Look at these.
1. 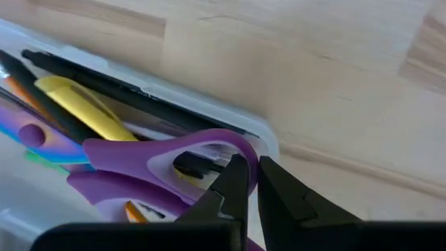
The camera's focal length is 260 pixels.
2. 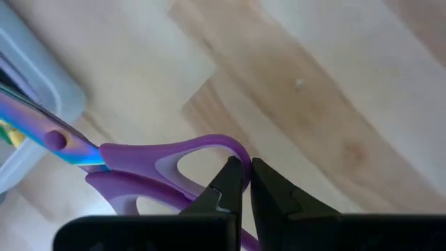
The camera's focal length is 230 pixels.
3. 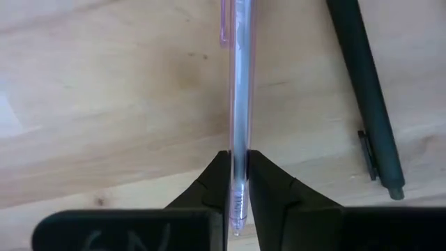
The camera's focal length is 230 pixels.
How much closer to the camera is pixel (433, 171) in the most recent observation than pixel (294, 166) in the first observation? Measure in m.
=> 0.042m
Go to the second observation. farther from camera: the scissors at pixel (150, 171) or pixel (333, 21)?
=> pixel (333, 21)
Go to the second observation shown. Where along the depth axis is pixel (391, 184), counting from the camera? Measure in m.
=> 0.137m
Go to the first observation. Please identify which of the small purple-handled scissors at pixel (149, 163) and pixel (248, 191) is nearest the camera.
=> pixel (248, 191)
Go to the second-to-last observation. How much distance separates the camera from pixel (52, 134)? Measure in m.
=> 0.098m
